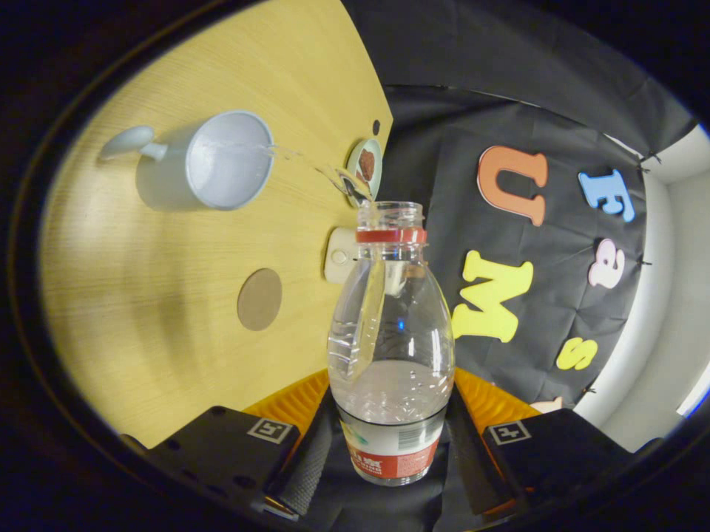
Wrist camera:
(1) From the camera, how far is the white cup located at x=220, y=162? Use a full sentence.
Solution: The distance from the camera to the white cup located at x=220, y=162 is 186 mm.
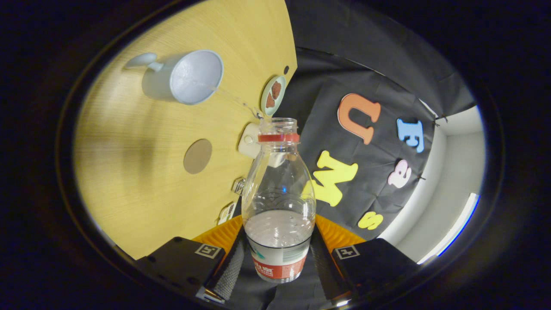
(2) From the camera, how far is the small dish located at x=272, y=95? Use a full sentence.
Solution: The distance from the camera to the small dish located at x=272, y=95 is 545 mm.
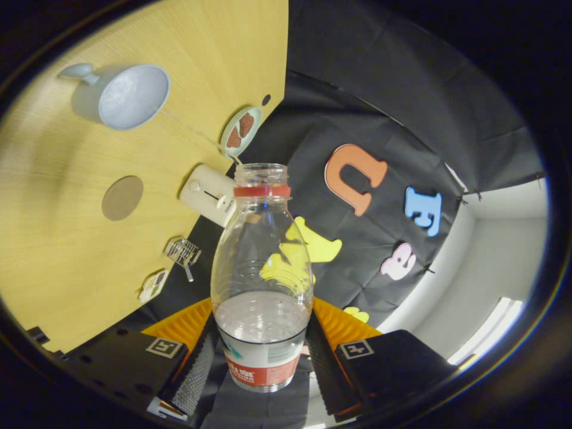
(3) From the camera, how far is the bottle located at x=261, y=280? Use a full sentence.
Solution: The distance from the camera to the bottle located at x=261, y=280 is 91 mm.
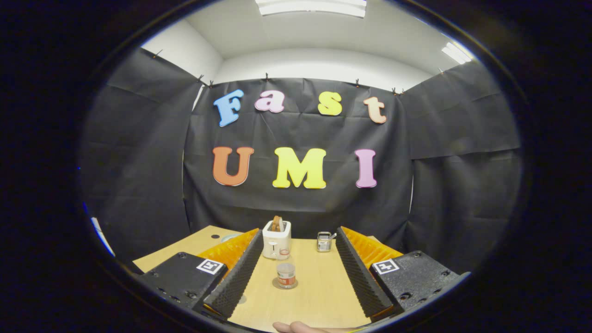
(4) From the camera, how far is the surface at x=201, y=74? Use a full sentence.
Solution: The distance from the camera to the surface at x=201, y=74 is 948 mm.
